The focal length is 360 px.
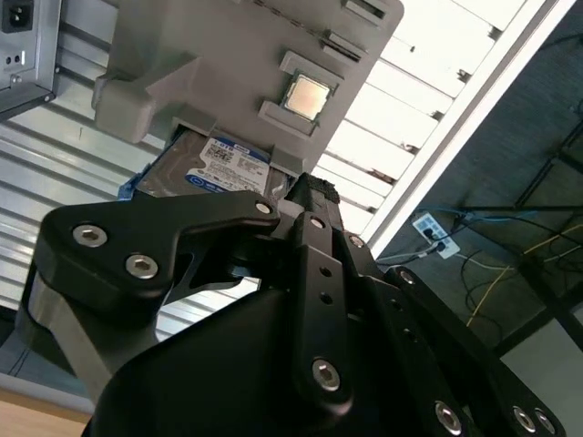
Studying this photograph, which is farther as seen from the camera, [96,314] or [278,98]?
[278,98]

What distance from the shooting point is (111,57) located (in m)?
0.327

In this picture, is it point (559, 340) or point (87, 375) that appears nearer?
point (87, 375)

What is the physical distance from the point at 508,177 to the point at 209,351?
144.4cm

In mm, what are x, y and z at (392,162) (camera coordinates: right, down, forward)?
(106, -56, 376)

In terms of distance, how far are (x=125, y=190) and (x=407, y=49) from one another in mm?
263

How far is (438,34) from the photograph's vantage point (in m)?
0.311

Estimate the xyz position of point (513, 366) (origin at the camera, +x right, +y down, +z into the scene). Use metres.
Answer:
(1.025, 0.692, 1.638)

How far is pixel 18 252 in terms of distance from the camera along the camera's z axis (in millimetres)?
462

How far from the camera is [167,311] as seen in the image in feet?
1.663

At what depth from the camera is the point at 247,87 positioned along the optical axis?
332 millimetres

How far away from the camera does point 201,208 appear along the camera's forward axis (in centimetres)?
10.1

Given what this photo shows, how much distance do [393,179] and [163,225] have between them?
0.336m

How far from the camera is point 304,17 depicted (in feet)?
0.987

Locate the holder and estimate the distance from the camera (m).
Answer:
(228,55), 0.319 m

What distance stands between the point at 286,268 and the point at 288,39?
0.264m

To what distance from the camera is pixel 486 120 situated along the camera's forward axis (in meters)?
1.169

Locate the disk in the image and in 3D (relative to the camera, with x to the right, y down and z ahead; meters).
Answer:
[213,163], at (-0.062, -0.043, 0.293)

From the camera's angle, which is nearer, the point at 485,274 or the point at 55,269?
the point at 55,269
